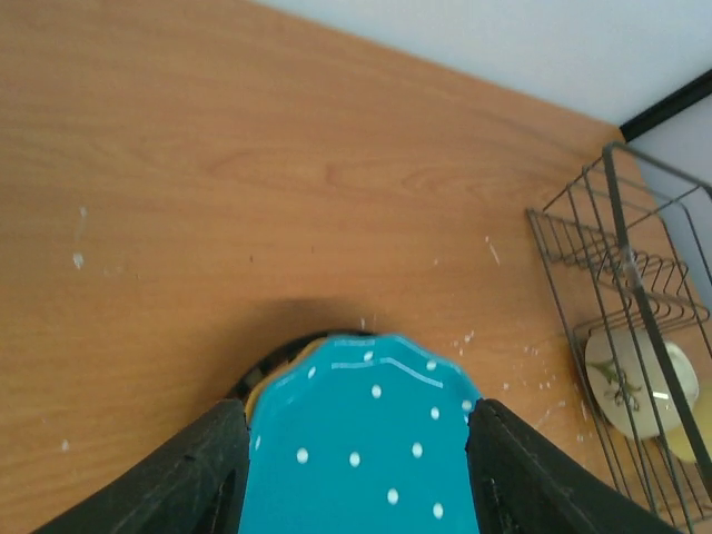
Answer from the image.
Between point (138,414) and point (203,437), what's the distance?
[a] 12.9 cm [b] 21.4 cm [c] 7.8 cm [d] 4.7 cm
b
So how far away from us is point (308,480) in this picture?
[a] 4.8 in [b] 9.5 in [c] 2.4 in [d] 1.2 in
b
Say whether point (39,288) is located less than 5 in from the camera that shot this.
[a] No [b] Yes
a
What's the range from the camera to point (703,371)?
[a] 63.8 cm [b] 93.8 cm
a
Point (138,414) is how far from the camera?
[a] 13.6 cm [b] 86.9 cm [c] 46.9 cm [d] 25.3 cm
d
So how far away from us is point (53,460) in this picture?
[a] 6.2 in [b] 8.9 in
b
